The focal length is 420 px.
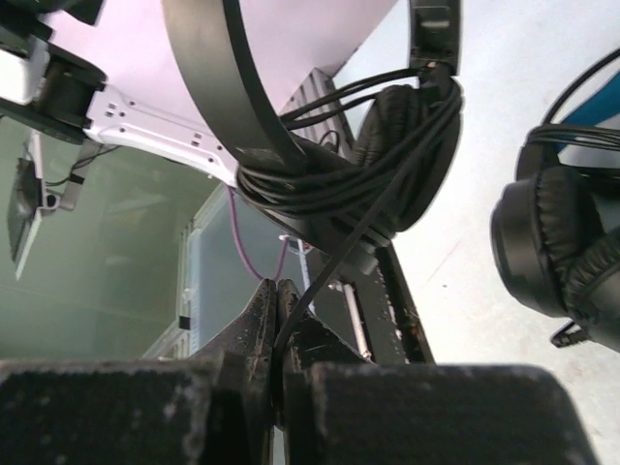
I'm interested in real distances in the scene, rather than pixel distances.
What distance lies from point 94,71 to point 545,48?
48.2cm

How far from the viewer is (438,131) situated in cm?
19.0

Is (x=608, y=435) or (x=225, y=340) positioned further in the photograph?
(x=608, y=435)

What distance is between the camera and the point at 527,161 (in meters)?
0.325

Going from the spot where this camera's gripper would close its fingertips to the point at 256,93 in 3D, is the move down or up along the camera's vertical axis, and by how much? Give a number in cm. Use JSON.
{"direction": "up", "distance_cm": 5.7}

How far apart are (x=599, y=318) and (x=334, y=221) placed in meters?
0.167

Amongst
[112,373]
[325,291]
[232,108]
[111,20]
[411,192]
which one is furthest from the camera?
[111,20]

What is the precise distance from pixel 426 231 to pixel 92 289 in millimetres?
1398

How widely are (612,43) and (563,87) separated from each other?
4.5 cm

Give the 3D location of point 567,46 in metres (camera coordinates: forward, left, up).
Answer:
(0.397, -0.235, 0.170)

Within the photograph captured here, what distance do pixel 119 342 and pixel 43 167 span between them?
51.32 inches

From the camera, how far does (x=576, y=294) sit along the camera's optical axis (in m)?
0.246

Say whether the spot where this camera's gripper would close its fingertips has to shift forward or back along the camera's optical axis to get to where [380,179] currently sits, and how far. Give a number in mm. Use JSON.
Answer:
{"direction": "forward", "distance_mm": 22}

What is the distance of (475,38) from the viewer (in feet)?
1.602

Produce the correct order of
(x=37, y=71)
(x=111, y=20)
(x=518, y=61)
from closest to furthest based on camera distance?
(x=37, y=71)
(x=518, y=61)
(x=111, y=20)

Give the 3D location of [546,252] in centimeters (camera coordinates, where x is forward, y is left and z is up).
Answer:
(25.8, -14.1, -1.2)

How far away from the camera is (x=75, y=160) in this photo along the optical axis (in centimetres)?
82.4

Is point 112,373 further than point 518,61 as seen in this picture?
No

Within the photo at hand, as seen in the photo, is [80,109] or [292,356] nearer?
[292,356]

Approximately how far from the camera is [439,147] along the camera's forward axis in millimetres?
196

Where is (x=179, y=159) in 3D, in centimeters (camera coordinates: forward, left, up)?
(50.6, 16.2, 9.1)

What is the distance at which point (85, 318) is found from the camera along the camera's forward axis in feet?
5.248

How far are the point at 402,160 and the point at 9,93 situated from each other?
42.1cm

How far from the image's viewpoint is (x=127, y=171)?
1.147 m

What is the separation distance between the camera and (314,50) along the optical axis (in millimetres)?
760

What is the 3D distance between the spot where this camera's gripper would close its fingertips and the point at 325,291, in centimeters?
41.0

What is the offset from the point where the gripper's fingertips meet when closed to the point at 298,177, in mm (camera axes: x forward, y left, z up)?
(-1, -8, 37)
